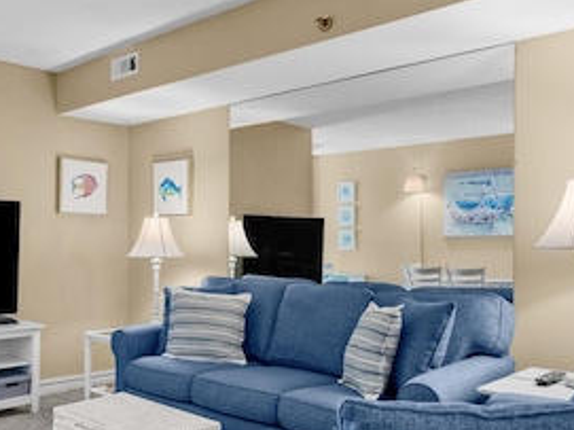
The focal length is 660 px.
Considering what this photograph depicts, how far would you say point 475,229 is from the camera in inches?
140

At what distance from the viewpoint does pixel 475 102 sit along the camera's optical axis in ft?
11.9

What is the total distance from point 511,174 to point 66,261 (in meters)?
3.44

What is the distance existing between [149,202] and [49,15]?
6.09 feet

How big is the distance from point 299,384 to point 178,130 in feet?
8.74

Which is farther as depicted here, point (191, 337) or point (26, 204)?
point (26, 204)

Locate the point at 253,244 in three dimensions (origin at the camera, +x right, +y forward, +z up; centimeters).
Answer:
(-25, 452, -21)

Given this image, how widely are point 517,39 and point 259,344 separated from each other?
6.89ft

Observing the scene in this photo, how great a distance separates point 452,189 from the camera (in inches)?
143

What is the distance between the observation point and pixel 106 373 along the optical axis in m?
5.33

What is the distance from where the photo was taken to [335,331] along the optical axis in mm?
3491

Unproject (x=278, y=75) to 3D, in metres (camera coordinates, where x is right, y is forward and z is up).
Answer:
(-0.07, 4.08, 0.85)

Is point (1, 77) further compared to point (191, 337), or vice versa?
point (1, 77)

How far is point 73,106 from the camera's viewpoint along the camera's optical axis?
16.5ft

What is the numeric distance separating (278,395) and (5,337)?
2.19 m

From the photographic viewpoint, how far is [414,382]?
270cm

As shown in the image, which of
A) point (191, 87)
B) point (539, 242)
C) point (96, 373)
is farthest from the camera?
point (96, 373)

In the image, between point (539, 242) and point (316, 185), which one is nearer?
point (539, 242)

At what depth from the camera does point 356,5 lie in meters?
3.33

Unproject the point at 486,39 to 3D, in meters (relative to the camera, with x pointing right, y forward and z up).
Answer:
(0.97, 3.42, 0.87)

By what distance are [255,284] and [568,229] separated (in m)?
1.90

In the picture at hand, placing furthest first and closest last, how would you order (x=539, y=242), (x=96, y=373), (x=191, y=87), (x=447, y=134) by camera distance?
(x=96, y=373)
(x=191, y=87)
(x=447, y=134)
(x=539, y=242)

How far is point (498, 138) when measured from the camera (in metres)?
3.52
